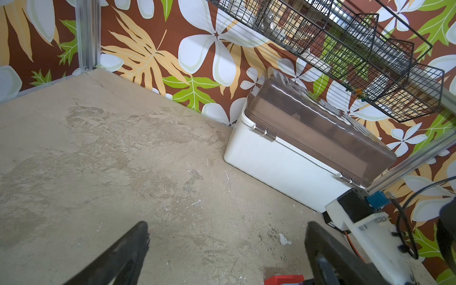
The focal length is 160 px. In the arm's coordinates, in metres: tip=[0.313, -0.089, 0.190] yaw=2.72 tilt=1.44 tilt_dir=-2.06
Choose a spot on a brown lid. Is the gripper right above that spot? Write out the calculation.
Brown lid: pixel (307, 123)
Going straight down, the gripper lands: below the picture
Error right in the picture ≈ 0.179 m
Error up in the picture ≈ 0.236 m
Picture right, in the arm's axes = (cos(yaw), sin(yaw)) = (cos(2.72), sin(2.72)) = (-0.912, 0.409)
Picture up, in the arm's axes = (-sin(yaw), cos(yaw)) = (-0.409, -0.912)
Move = error right × picture right + error up × picture up = 0.179 × (-0.912, 0.409) + 0.236 × (-0.409, -0.912) = (-0.260, -0.142) m
Goal = tip + move = (0.313, -0.089) + (-0.260, -0.142) = (0.053, -0.231) m
Distance to move = √((-0.260)² + (-0.142)²) = 0.296 m
Lined up (within 0.02 m)? 0.296 ≥ 0.02, so no
